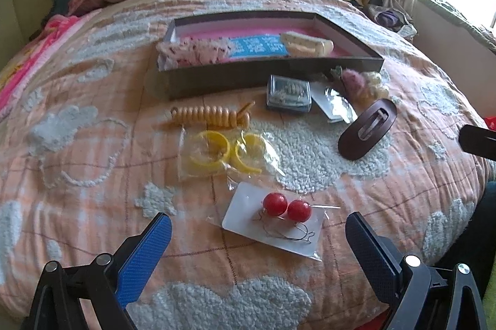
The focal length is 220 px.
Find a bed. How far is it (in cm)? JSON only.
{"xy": [83, 186], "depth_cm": 14.9}
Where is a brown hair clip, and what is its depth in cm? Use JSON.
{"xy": [368, 128], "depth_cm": 19.7}
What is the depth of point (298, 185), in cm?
17.2
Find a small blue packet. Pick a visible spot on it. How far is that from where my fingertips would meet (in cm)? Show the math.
Where the fingertips would meet: pixel (256, 212), depth ≈ 13.1 cm
Small blue packet: pixel (288, 94), depth ≈ 20.8 cm
Ahead = object depth - fingertip depth = 20.8 - 13.1 = 7.7 cm
Right of the fingertips ≈ 3.2 cm
Down from the fingertips ≈ -9.8 cm
Distance = √(ahead² + right² + down²) = √(7.7² + 3.2² + (-9.8)²) = 12.9 cm
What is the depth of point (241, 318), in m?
0.121
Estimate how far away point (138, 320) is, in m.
0.107
